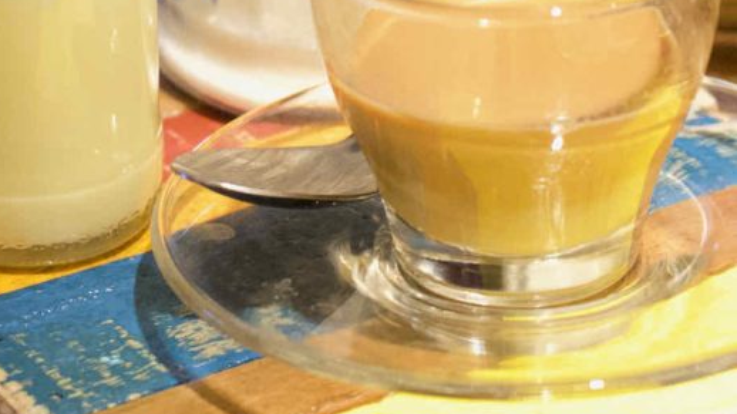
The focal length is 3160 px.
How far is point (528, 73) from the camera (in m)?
0.49
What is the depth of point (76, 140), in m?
0.54
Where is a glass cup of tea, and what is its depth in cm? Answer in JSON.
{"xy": [514, 64], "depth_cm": 49.1}
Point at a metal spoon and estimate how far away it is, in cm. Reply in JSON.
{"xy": [282, 172], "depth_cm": 54.6}
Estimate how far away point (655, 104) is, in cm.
49.8
